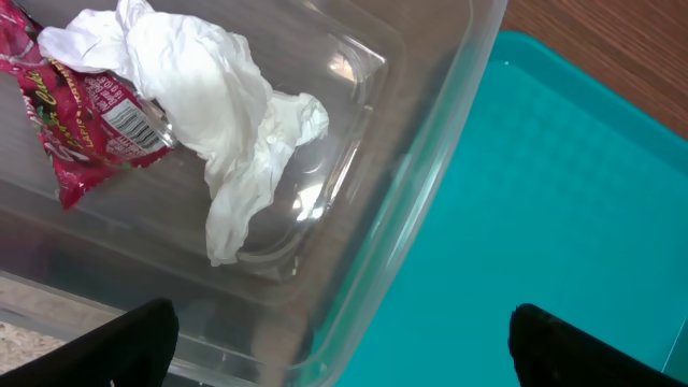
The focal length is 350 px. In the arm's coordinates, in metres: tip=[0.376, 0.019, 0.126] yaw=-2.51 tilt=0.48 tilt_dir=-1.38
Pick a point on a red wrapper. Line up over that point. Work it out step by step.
Red wrapper: at (87, 118)
Where the gripper would land: (299, 241)
Offset right in the image ≈ -0.106 m
Offset up in the image ≈ 0.068 m
Image right, in the arm's axes = (cos(yaw), sin(yaw)) = (cos(-2.51), sin(-2.51)) = (-0.807, -0.590)
Image up, in the arm's axes = (-sin(yaw), cos(yaw)) = (0.590, -0.807)
Move = offset right * image right + offset up * image up = -0.106 * (-0.807, -0.590) + 0.068 * (0.590, -0.807) = (0.126, 0.008) m
New position = tip + move = (0.376, 0.019) + (0.126, 0.008) = (0.502, 0.027) m
Distance to move = sqrt(0.126^2 + 0.008^2) = 0.126 m
Lined up before the move (within 0.02 m)? 0.126 >= 0.02, so no
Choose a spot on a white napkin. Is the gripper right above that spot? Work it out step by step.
White napkin: at (215, 118)
Where the gripper would land: (299, 241)
Offset right in the image ≈ -0.045 m
Offset up in the image ≈ 0.067 m
Image right, in the arm's axes = (cos(yaw), sin(yaw)) = (cos(-2.51), sin(-2.51)) = (-0.807, -0.590)
Image up, in the arm's axes = (-sin(yaw), cos(yaw)) = (0.590, -0.807)
Move = offset right * image right + offset up * image up = -0.045 * (-0.807, -0.590) + 0.067 * (0.590, -0.807) = (0.076, -0.028) m
New position = tip + move = (0.376, 0.019) + (0.076, -0.028) = (0.452, -0.009) m
Distance to move = sqrt(0.076^2 + (-0.028)^2) = 0.081 m
Lined up (within 0.02 m)? 0.081 >= 0.02, so no
